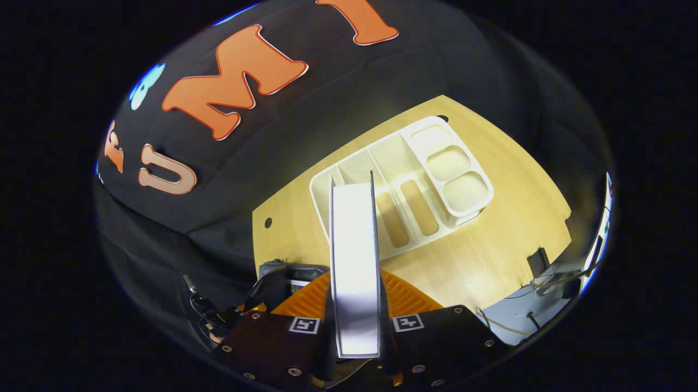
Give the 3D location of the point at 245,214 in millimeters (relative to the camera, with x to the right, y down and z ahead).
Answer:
(-556, 80, 805)

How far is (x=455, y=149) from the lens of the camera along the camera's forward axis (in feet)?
0.919

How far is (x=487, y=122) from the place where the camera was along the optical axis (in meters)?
0.393

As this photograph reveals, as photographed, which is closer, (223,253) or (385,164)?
(385,164)

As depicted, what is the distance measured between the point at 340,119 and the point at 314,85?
178 mm

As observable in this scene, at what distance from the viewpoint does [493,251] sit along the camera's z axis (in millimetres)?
287

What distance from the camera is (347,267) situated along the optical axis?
0.113 m

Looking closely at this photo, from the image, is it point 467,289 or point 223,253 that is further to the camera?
point 223,253

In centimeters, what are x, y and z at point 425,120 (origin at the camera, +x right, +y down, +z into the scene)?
(16.0, -19.6, 31.1)

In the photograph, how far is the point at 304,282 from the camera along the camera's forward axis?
475 mm

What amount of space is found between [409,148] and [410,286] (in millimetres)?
325

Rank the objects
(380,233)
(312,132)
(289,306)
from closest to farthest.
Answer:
(289,306) < (380,233) < (312,132)

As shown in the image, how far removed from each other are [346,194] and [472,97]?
889 millimetres

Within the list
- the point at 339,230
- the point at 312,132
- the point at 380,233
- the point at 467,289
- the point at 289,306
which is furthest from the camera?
the point at 312,132

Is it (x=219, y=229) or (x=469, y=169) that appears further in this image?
(x=219, y=229)

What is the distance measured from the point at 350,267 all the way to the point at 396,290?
0.122 feet

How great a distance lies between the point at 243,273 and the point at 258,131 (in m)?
1.009

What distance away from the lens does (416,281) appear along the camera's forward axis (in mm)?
357

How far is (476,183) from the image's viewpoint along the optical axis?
25.4 cm

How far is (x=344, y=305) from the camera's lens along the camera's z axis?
0.102 meters

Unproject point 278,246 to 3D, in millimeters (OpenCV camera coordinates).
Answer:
(-289, 210, 641)

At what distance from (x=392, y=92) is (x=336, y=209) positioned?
0.576m

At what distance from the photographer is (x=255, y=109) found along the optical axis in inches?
15.03
